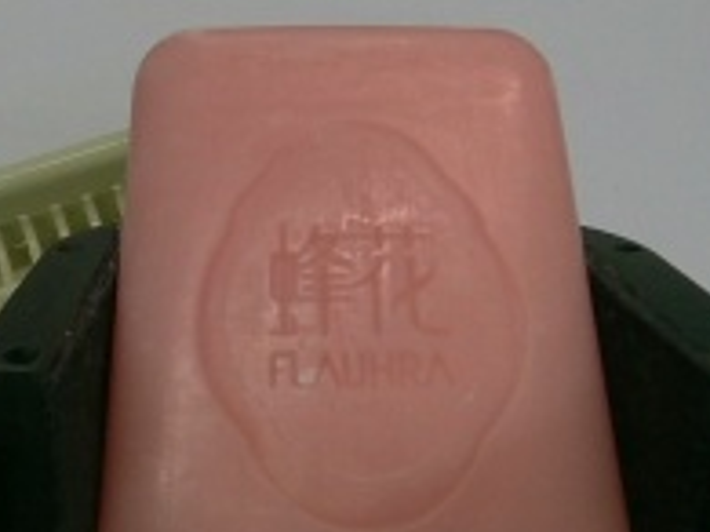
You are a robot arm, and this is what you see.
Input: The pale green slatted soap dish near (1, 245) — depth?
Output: 20 centimetres
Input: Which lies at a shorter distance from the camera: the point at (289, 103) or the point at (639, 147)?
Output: the point at (289, 103)
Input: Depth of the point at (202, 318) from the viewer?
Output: 7 centimetres
